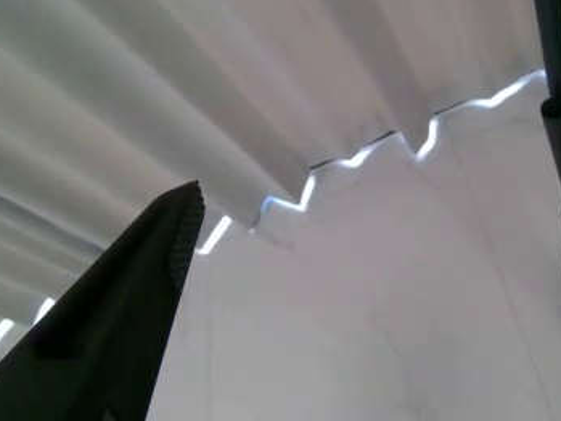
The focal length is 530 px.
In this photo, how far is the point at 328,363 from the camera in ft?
4.11

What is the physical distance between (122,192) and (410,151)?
776mm

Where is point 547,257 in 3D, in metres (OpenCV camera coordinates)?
(0.590, 0.105, 1.076)

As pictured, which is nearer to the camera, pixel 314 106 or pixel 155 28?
pixel 155 28

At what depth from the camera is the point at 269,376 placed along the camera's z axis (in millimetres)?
1327

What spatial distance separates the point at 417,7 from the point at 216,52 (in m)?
0.46

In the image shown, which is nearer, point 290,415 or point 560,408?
point 560,408

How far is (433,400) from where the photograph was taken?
1.07m

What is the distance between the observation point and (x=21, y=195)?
1.36 m

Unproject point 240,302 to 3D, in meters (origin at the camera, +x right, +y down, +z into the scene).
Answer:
(-0.105, 0.259, 1.495)

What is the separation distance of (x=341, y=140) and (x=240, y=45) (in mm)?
412

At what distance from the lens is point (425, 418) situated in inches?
41.88

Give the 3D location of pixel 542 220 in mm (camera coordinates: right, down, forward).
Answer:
(601, 23, 1119)

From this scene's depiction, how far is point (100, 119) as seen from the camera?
120.9cm

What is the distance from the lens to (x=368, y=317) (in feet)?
4.12

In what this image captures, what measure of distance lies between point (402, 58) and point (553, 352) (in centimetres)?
75.1

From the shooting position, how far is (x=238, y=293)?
4.968 feet

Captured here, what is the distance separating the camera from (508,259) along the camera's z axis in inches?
44.35

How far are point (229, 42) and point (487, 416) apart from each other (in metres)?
0.95

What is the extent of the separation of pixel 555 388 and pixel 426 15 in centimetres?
84.1

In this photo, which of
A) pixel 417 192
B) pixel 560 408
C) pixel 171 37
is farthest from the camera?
pixel 417 192

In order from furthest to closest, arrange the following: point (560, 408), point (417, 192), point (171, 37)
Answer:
point (417, 192)
point (171, 37)
point (560, 408)
